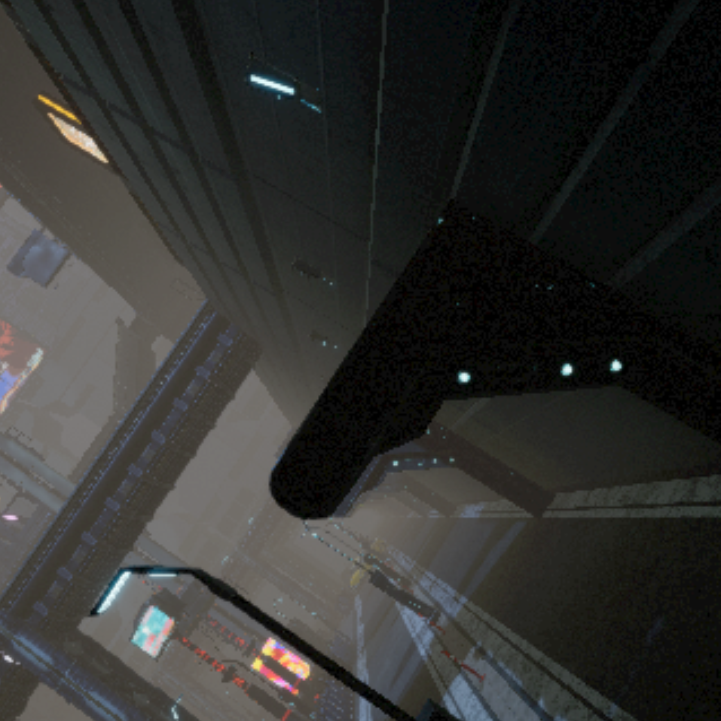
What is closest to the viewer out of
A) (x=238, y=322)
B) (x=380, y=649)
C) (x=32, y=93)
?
(x=238, y=322)

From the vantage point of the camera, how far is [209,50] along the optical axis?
8.30 metres

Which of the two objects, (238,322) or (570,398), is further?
(238,322)

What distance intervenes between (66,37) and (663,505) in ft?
37.5

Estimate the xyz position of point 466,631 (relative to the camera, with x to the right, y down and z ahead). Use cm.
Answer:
(270, 712, 1916)

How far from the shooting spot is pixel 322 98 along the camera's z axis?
783 centimetres

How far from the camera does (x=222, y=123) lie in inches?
379

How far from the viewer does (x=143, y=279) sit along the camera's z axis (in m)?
45.1

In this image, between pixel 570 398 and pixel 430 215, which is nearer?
pixel 430 215

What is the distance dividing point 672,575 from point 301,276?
8629 millimetres

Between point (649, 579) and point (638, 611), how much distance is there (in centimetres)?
54

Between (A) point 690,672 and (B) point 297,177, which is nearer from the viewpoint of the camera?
(A) point 690,672

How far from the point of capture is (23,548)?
152 feet

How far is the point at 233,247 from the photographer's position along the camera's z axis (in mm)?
15393

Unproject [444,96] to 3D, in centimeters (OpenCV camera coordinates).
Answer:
(67, -221, 618)

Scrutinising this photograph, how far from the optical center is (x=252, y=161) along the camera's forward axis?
35.1 ft

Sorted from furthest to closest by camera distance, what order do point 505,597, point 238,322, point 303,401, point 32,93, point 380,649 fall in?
point 303,401 > point 380,649 > point 32,93 > point 238,322 > point 505,597

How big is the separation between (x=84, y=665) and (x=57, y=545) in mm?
5058

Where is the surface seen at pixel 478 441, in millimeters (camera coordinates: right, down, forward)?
(2893, 2072, 18671)

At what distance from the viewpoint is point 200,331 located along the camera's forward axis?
83.6ft

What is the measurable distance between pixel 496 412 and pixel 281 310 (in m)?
6.33

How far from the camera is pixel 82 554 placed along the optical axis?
2305 centimetres

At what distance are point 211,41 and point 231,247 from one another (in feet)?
24.4
